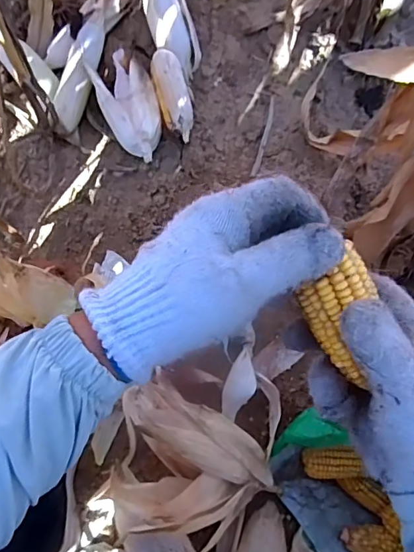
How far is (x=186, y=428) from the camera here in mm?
628

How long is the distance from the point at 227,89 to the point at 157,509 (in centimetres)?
79.8

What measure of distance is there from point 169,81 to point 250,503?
0.764m

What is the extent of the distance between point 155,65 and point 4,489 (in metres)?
0.864

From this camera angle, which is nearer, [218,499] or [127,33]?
[218,499]

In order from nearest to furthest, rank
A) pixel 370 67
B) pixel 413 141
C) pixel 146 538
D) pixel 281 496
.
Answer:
pixel 370 67
pixel 413 141
pixel 146 538
pixel 281 496

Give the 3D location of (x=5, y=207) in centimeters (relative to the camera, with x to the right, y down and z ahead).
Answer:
(-37.2, -12.3, 88.5)

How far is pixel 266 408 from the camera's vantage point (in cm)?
75.0

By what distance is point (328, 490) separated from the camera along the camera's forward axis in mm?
694

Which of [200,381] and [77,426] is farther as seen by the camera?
[200,381]

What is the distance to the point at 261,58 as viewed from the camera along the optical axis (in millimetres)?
1032

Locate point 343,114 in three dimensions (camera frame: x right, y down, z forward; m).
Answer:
(0.274, -0.319, 1.010)

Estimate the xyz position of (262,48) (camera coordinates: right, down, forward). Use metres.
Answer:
(0.112, -0.462, 1.037)

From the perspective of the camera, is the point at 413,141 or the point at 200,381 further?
the point at 200,381

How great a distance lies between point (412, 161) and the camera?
60.9 centimetres

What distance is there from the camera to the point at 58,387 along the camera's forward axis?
236 mm

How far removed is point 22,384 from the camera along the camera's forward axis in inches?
9.24

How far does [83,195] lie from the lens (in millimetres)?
904

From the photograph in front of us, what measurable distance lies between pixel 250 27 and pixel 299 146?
12.95 inches

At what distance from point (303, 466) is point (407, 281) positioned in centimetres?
38.8

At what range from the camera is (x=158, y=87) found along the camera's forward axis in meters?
0.941

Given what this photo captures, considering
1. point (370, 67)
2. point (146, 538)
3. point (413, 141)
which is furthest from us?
point (146, 538)

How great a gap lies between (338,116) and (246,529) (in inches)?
30.85
